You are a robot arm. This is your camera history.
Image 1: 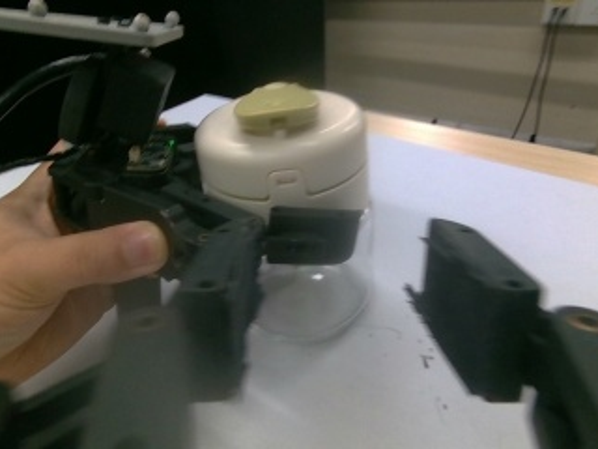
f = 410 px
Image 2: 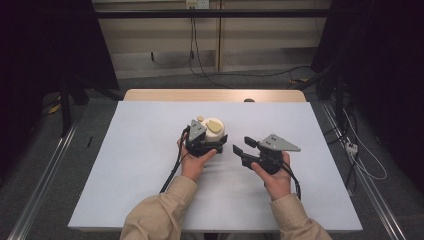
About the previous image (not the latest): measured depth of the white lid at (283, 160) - 15.7 cm.
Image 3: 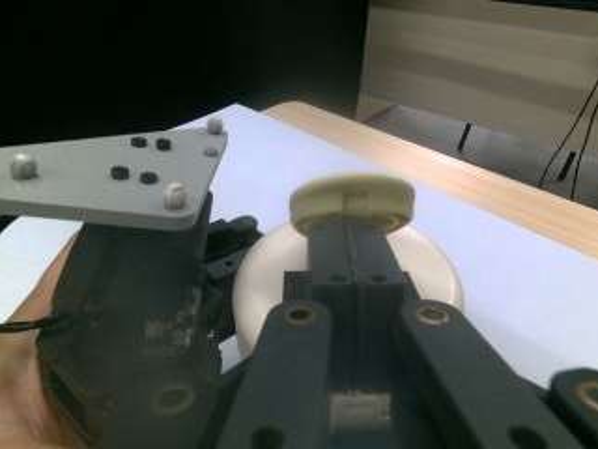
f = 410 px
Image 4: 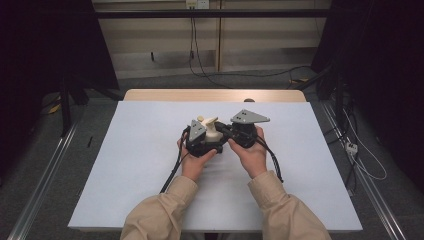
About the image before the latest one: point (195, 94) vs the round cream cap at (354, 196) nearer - The round cream cap at (354, 196).
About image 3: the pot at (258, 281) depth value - 12.3 cm.
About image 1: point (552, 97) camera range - 124.5 cm.
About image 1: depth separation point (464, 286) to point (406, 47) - 133.3 cm.
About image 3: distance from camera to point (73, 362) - 11.7 cm.
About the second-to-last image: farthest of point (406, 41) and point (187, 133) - Point (406, 41).
